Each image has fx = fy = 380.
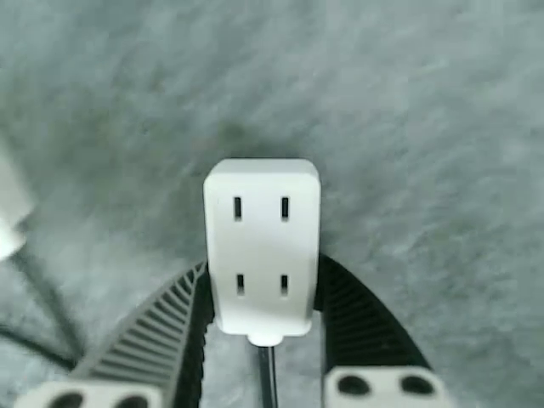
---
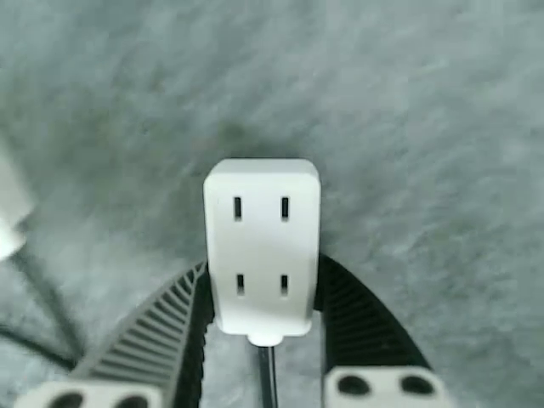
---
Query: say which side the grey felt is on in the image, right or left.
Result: right
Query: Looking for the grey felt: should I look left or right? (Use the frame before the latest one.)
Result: right
